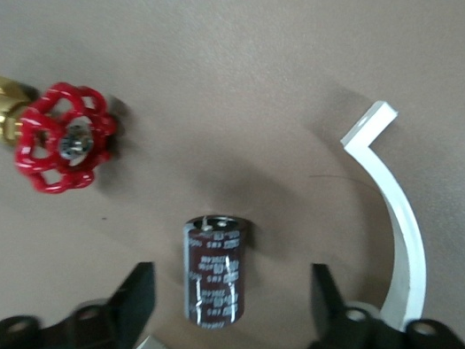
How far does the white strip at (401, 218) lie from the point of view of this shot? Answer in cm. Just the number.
14.7
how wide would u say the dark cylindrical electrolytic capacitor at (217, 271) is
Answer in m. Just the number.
0.028
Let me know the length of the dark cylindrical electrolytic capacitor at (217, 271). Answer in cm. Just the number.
5.2
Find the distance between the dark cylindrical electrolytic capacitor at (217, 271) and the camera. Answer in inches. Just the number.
6.2
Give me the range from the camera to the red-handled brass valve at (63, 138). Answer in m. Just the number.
0.142
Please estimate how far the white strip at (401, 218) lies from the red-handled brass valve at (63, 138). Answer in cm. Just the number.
14.7
